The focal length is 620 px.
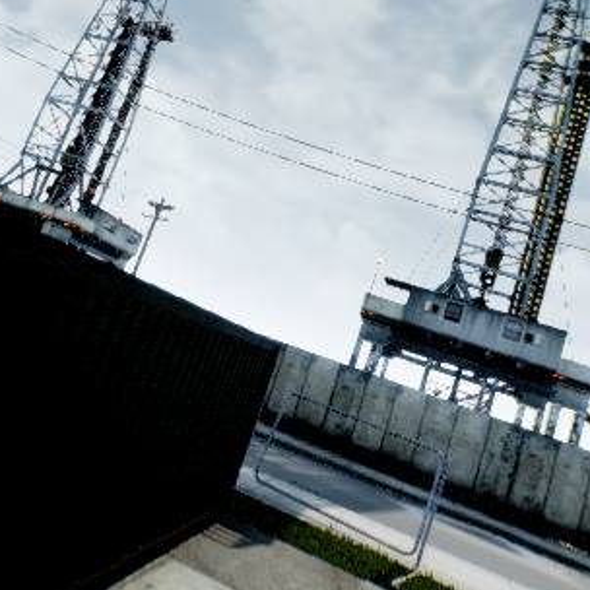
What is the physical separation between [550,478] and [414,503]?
6128 mm

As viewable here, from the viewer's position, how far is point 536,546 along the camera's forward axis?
71.8 feet

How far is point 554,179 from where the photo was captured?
33837 mm

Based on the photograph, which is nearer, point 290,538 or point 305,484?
point 290,538

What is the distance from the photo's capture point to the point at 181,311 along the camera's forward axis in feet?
20.8

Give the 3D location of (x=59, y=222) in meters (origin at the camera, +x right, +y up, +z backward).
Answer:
(-15.75, 4.93, -39.88)

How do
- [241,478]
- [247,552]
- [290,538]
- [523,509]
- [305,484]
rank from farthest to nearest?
[523,509] → [305,484] → [241,478] → [290,538] → [247,552]

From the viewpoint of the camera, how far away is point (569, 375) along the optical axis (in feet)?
97.9

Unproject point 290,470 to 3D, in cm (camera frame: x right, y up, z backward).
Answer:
(-24, -507, -1926)

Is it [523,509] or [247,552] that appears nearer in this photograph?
[247,552]

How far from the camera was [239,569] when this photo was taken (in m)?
8.79

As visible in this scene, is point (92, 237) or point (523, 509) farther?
point (92, 237)

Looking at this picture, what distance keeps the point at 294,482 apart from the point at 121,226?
104 feet

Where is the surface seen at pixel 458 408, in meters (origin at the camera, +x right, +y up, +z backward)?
(6.32, -4.28, -25.76)

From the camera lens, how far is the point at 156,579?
742 centimetres

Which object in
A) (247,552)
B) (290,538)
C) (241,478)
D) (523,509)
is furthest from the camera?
(523,509)

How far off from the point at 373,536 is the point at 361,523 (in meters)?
1.86

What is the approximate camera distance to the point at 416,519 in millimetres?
19252

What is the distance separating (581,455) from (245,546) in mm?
18822

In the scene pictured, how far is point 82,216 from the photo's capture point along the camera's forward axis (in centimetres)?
3961

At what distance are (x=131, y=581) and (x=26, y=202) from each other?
126ft

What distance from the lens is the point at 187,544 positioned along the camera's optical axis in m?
8.94

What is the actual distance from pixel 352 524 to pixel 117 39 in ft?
142
